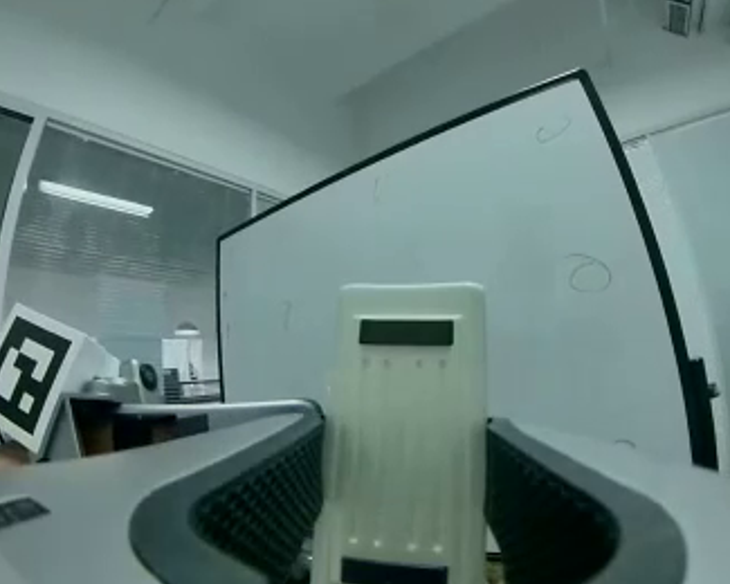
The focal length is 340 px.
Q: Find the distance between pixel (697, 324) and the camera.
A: approximately 151.5 centimeters
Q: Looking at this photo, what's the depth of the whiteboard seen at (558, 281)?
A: approximately 53.5 centimeters
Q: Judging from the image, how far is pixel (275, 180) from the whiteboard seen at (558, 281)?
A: approximately 228.9 centimeters
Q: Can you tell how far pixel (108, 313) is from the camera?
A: approximately 149.0 centimeters
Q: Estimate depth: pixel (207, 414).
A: approximately 17.5 centimeters
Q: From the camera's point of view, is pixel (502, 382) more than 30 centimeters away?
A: yes
